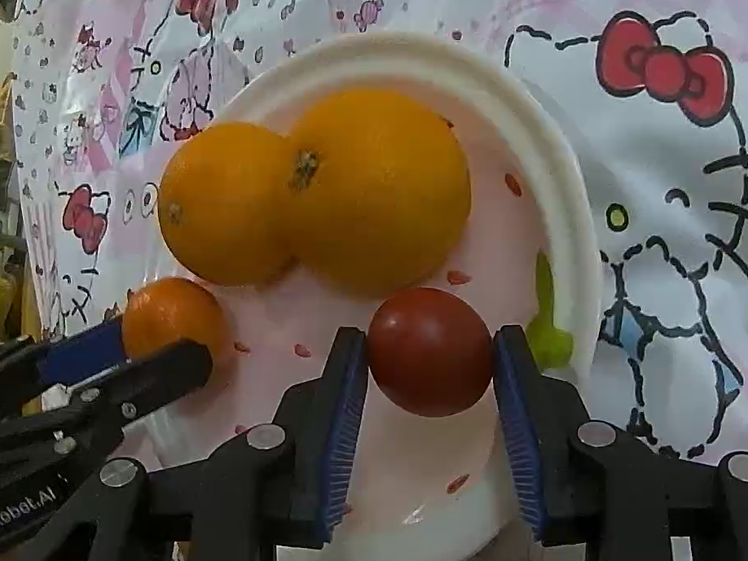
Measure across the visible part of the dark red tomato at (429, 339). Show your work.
Real size: about 3.1 cm
Endpoints: (429, 288), (429, 416)
Size in pixels = 416 - 288 = 128 px
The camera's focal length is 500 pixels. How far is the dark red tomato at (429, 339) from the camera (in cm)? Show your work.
Distance = focal length * real size / size in pixels = 500 * 3.1 / 128 = 12.1 cm
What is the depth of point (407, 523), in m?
0.132
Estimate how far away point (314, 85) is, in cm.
19.4
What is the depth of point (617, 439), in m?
0.073
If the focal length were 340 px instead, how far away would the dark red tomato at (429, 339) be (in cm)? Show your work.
Distance = focal length * real size / size in pixels = 340 * 3.1 / 128 = 8.2 cm
